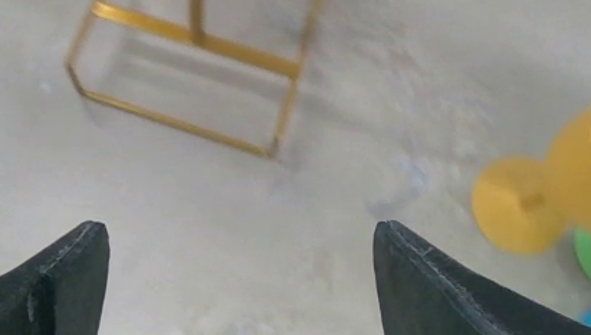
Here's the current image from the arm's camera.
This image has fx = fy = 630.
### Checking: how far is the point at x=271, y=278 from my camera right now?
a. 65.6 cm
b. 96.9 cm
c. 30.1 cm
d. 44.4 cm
d

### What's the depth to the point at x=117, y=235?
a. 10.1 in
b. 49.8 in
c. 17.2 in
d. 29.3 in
c

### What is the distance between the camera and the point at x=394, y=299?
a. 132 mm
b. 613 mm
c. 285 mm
a

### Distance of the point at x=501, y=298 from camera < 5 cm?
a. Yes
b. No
b

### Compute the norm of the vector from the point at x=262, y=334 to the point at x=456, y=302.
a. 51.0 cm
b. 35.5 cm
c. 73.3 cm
b

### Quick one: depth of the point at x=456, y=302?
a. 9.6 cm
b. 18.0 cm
a

